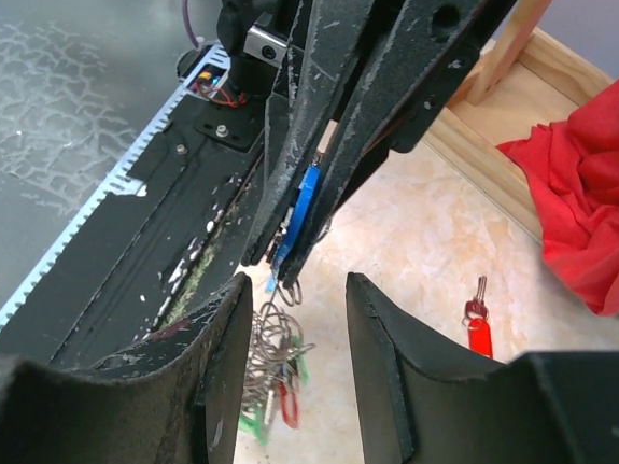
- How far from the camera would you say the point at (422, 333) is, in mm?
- 93 mm
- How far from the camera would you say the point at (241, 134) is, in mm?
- 479 mm
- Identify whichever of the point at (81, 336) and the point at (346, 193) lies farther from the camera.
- the point at (81, 336)
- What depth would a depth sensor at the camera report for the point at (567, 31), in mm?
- 616 mm
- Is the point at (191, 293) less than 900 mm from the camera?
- yes
